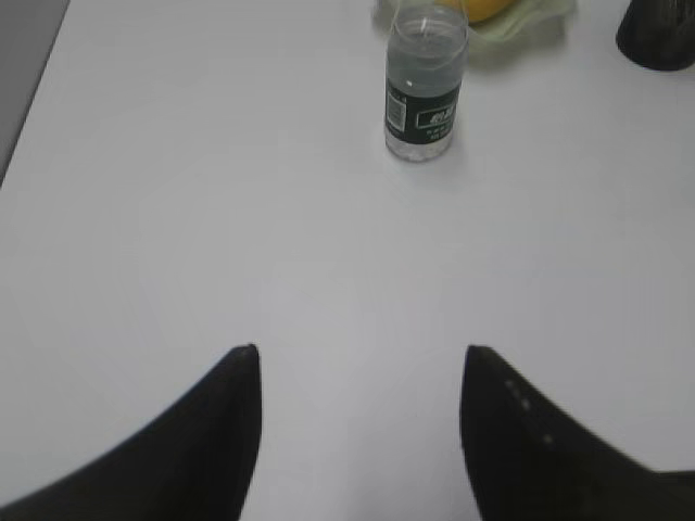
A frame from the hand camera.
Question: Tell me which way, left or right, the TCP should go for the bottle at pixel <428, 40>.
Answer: right

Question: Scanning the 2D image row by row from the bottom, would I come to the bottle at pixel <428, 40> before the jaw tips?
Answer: no

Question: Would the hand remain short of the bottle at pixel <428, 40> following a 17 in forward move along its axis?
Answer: no

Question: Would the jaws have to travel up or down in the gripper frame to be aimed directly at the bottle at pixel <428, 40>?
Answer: up

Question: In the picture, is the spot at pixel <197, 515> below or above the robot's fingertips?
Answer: below

